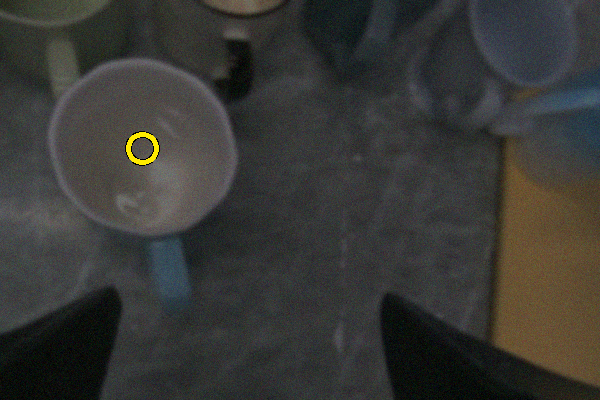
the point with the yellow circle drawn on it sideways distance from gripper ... Left by 0.071 m
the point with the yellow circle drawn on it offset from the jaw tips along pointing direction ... 0.140 m
